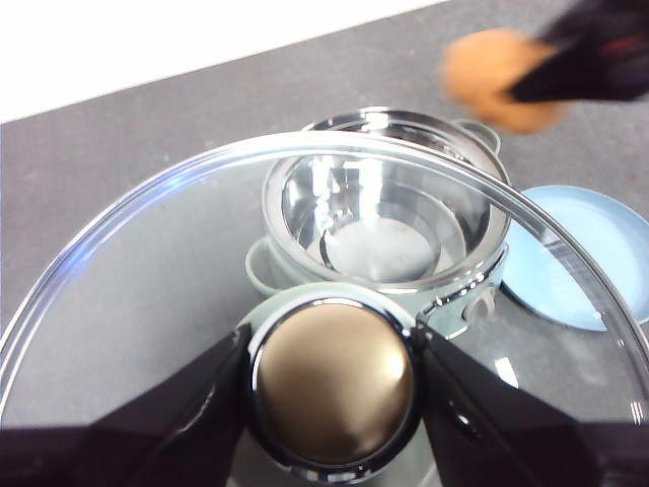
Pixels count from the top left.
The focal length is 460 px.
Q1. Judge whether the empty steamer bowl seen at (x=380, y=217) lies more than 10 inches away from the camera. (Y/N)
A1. Y.

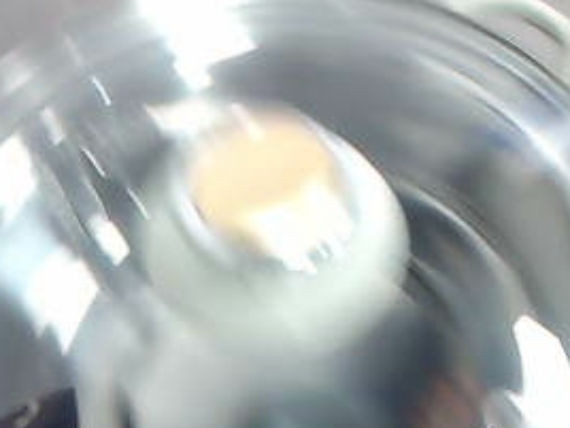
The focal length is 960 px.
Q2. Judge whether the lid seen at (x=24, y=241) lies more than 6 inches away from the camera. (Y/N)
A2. Y.

